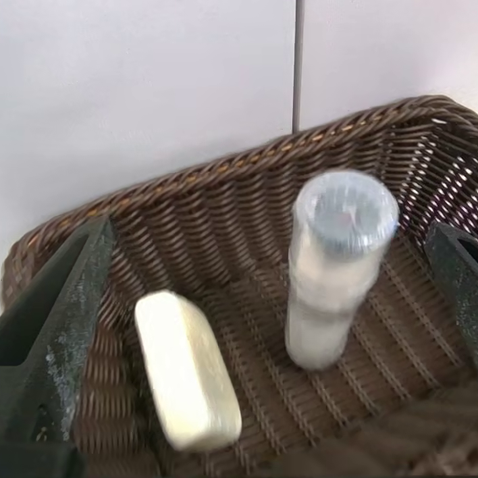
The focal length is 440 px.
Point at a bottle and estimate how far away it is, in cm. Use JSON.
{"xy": [346, 206], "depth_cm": 16.7}
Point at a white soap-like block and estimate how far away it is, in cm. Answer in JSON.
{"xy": [187, 372], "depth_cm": 23.3}
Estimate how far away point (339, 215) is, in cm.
16.6
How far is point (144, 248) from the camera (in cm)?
28.4
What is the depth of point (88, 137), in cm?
23.1
